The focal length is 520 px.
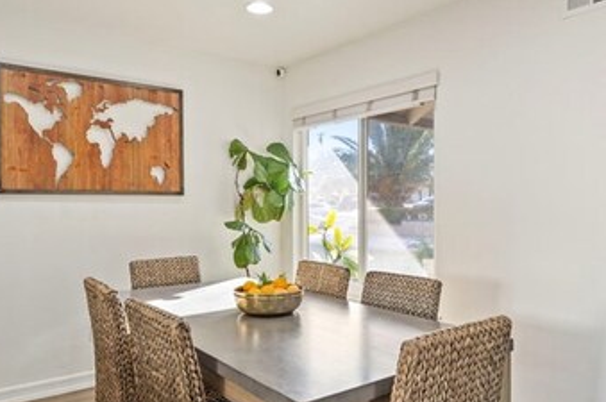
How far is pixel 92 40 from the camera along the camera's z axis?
3779 mm

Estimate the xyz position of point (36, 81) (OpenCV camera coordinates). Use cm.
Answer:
(-174, -78, 354)

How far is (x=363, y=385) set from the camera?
140cm

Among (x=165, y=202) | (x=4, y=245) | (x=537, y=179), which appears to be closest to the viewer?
(x=537, y=179)

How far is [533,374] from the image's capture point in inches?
108

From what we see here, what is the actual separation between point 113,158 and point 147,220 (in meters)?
0.52

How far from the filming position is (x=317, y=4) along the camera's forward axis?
10.9 ft

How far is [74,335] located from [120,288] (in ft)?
1.44

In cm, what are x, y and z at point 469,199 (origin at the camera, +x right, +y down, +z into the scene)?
(100, 0, 311)

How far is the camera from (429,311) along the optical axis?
231 cm

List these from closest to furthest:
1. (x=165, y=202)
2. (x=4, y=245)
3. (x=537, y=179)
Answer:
(x=537, y=179)
(x=4, y=245)
(x=165, y=202)

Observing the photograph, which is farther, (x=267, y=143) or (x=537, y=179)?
(x=267, y=143)

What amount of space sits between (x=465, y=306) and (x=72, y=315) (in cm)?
263

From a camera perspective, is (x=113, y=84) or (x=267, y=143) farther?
(x=267, y=143)

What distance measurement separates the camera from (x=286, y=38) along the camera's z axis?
156 inches

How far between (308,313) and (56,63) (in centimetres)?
256

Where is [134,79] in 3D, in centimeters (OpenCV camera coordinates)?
(-123, -88, 396)

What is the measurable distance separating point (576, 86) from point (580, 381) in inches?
58.4

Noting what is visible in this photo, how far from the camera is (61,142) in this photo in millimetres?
3629

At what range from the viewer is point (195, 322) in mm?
2172

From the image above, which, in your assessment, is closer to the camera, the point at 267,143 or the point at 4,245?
the point at 4,245

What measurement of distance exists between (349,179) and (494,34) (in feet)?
5.31

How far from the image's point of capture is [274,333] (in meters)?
1.99
